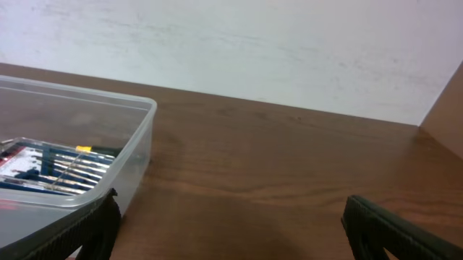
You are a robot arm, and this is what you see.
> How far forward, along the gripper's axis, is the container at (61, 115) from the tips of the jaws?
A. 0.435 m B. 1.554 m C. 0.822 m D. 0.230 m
D.
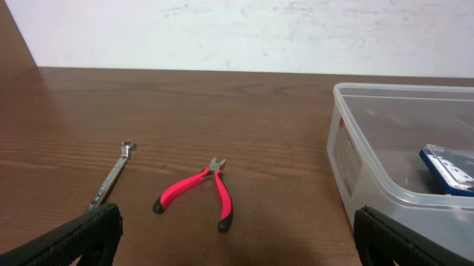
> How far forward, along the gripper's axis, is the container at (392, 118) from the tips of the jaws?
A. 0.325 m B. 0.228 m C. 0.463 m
B.
